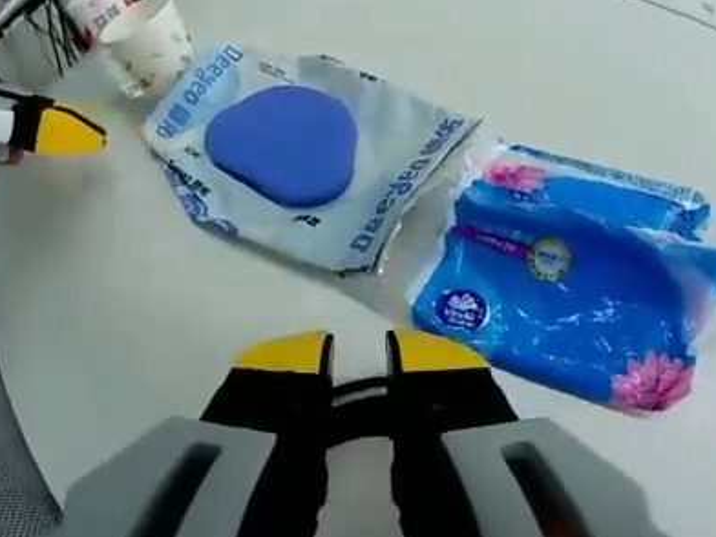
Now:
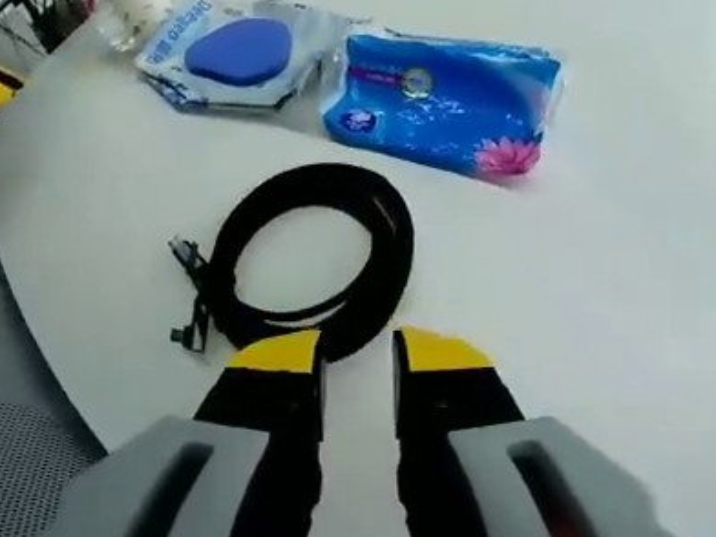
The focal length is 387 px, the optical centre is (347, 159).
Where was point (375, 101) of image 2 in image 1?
[487, 280]
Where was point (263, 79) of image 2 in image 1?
[318, 205]
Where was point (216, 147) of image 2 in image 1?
[250, 307]
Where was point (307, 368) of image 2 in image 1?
on the gripper
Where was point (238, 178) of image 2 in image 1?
hidden
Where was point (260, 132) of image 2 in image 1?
[315, 295]
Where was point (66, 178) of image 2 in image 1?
[63, 283]
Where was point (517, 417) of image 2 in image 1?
on the gripper
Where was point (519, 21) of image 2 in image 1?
[657, 127]
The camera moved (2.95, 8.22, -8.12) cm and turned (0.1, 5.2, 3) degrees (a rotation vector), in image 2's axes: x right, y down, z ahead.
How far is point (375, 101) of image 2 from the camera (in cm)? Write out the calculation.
Match in image 1: (487, 280)
Lens distortion: too large to triangulate
Depth ≈ 23.1 cm
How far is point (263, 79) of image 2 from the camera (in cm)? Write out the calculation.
Match in image 1: (318, 205)
Lens distortion: small
With the camera's turn undone = (318, 205) rotated by (-0.1, -5.2, -3) degrees = (285, 209)
Shift in y = 209 - 79 = 130 px
Pixels from centre = 209 - 159 = 50 px
Depth = (focal length × move down - pixels from centre × move ahead) / shift = (387 × 8.22 - 50 × (-8.12)) / 130 = (3181.14 - (-406)) / 130 = 3587.14 / 130 = 27.6 cm
